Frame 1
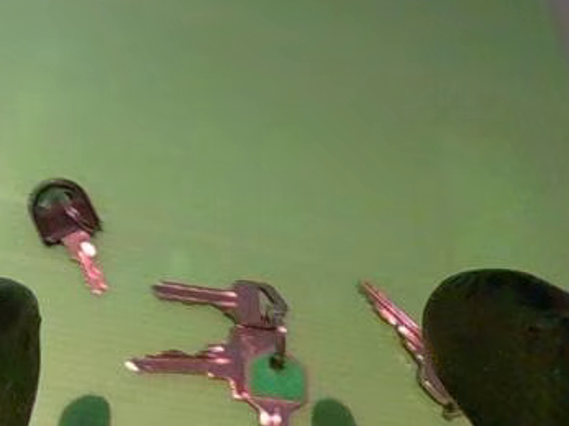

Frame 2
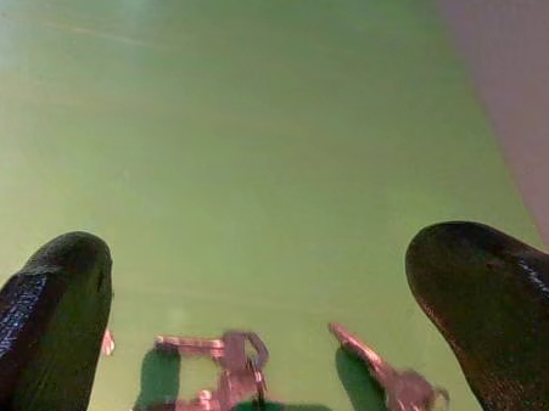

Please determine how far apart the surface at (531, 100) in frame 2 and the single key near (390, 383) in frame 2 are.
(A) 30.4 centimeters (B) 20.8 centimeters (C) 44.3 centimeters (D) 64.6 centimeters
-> (B)
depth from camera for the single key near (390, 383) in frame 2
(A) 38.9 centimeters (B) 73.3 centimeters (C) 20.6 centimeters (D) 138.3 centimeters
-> (C)
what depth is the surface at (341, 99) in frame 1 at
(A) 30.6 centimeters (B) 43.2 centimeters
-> (A)
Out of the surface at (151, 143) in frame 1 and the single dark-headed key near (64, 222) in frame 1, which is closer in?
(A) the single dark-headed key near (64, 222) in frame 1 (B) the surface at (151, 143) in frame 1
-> (A)
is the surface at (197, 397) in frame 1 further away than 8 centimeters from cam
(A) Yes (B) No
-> (A)
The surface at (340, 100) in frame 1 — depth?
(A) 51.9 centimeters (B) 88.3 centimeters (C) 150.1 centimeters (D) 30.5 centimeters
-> (D)
